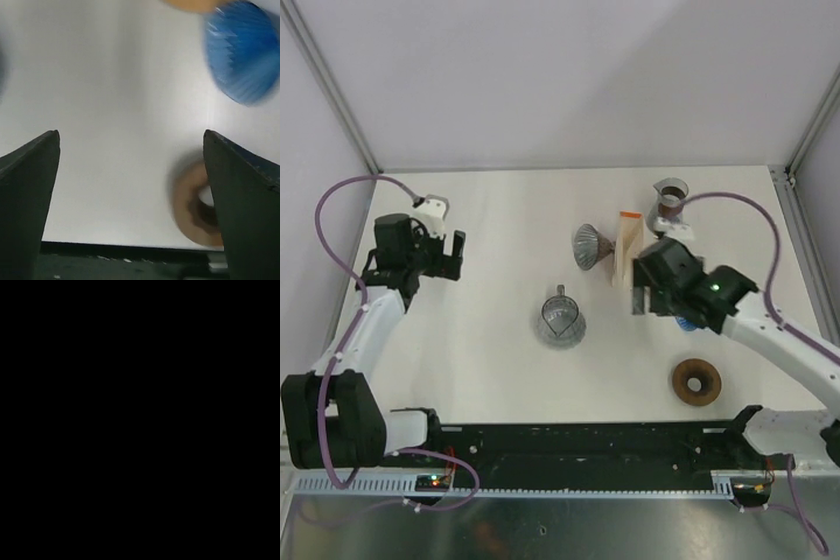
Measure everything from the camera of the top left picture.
Q1. Figure out whether the blue cone at 251,59 lies left or right of the hand.
A1. For the blue cone at 251,59, it's right.

Q2. How far forward must the end effector still travel before its fingertips come level with the blue cone at 251,59?
A2. 0.129 meters more.

